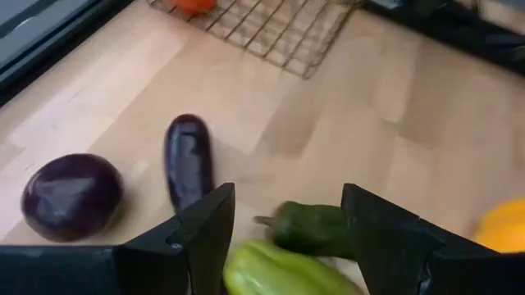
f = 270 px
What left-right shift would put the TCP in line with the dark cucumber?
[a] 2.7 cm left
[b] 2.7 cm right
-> b
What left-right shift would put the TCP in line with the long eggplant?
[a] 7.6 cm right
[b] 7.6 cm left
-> b
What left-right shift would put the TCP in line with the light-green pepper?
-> 0.3 cm left
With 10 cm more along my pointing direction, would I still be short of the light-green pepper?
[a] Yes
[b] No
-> b
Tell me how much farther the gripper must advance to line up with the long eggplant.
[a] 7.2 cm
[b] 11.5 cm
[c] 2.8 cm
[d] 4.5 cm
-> b
